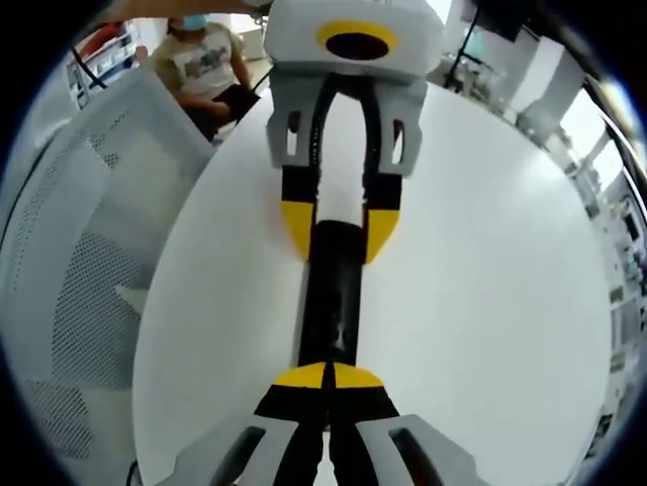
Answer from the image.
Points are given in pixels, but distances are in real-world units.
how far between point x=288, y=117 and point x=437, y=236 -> 16.0 centimetres
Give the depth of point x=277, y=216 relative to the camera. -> 17.7 centimetres
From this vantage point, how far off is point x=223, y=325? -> 13.8 centimetres
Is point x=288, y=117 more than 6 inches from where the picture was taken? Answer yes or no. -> No
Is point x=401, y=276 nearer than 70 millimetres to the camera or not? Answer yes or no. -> No
